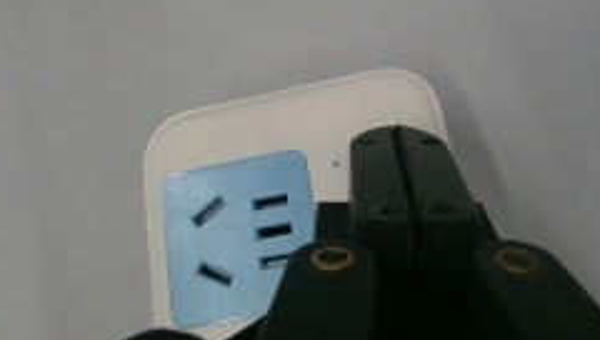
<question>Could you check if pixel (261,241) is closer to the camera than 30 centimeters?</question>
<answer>Yes.</answer>
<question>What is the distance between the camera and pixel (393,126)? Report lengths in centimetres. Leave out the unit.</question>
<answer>11.8</answer>
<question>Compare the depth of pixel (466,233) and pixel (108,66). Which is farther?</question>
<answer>pixel (108,66)</answer>
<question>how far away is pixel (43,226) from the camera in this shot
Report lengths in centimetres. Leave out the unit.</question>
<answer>16.7</answer>
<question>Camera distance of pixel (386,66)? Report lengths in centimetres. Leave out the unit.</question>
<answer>15.1</answer>
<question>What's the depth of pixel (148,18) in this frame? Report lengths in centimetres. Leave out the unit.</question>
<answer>17.2</answer>
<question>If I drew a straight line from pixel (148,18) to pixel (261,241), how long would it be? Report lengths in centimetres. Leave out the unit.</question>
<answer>9.1</answer>
